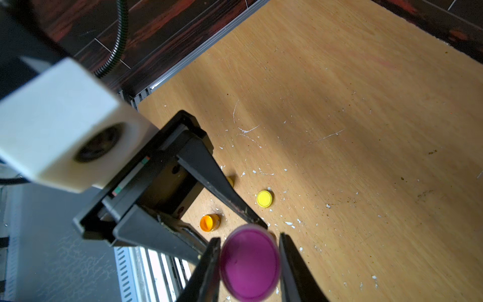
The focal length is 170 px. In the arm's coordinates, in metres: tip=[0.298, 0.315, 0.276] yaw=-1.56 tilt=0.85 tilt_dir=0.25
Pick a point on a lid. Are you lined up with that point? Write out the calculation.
Lid: at (250, 264)
Going straight down, the gripper lands at: (245, 245)
Offset right in the picture: about 0.005 m
Offset up in the picture: about -0.005 m
Picture right, in the arm's axes = (cos(yaw), sin(yaw)) = (cos(-1.56), sin(-1.56)) = (0.011, -1.000)
Picture up, in the arm's axes = (-sin(yaw), cos(yaw)) = (1.000, 0.011)
Move = offset right * picture right + offset up * picture up = 0.005 * (0.011, -1.000) + (-0.005) * (1.000, 0.011) = (-0.005, -0.005) m
Target = tip + move = (0.298, 0.315) + (-0.005, -0.005) = (0.293, 0.310) m
Distance to move = sqrt((-0.005)^2 + (-0.005)^2) = 0.007 m
Lined up (within 0.02 m)? 0.007 < 0.02, so yes
